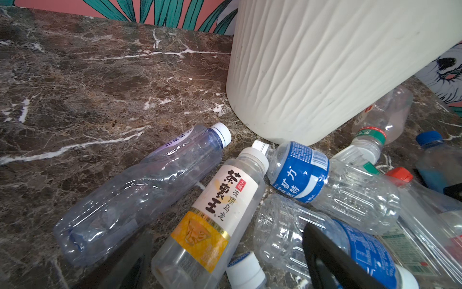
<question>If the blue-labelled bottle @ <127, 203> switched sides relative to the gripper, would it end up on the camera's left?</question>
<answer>no</answer>
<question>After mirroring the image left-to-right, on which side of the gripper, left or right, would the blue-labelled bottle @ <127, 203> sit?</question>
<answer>right</answer>
